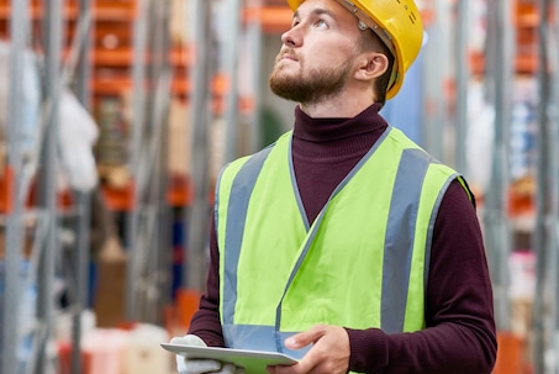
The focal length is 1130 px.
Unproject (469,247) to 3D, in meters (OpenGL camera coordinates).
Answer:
(0.42, -0.13, -2.52)

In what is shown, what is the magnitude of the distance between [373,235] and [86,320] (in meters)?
6.91

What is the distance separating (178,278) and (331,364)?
12951mm

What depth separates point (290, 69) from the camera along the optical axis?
269cm

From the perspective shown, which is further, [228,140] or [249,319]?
[228,140]

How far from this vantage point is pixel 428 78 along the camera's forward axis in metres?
19.2

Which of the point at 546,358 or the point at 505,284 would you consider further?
the point at 505,284

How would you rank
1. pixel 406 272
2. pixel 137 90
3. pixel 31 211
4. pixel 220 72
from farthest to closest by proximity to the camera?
pixel 220 72 > pixel 137 90 > pixel 31 211 > pixel 406 272

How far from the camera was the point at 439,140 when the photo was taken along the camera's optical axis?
695 inches

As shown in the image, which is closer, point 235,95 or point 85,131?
point 85,131

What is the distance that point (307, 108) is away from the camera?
271 centimetres

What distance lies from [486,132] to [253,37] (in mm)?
9012

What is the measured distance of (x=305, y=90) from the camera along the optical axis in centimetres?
268

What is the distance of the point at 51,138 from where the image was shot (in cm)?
683

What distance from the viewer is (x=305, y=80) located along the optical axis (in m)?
2.67

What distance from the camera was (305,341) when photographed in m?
2.30

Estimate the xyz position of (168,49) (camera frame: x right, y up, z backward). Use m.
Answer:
(-1.07, 1.32, -10.89)

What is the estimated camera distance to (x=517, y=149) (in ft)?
33.9

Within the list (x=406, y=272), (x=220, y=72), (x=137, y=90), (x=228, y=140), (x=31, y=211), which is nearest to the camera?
(x=406, y=272)

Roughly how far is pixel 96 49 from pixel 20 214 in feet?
25.6

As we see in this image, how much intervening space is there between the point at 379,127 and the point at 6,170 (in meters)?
3.67

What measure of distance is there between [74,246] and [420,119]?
1230cm

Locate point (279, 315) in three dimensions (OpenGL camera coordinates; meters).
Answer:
(0.00, -0.29, -2.56)
